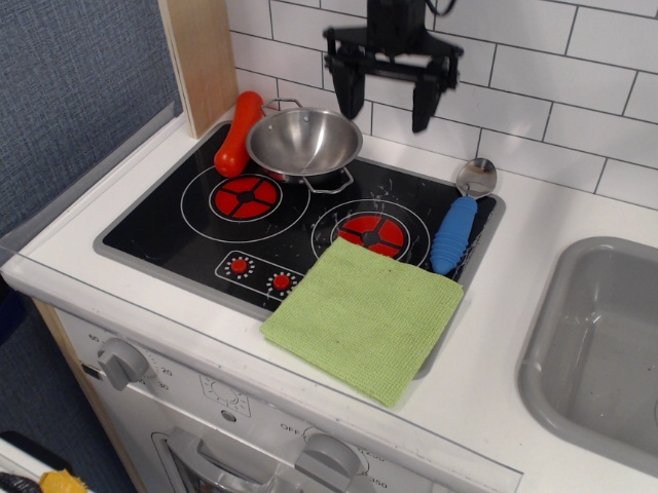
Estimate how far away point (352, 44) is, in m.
0.44
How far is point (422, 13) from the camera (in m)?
0.45
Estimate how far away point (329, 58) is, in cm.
46.4
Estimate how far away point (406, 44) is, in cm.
43.0
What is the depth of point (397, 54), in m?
0.43
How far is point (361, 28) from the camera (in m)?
0.46
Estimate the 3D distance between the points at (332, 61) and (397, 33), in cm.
5.6
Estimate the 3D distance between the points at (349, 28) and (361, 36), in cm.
1.5
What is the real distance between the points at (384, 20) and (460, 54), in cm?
5.7
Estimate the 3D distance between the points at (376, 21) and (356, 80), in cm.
6.4
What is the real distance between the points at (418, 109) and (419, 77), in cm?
2.4
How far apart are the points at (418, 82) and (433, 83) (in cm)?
1.0
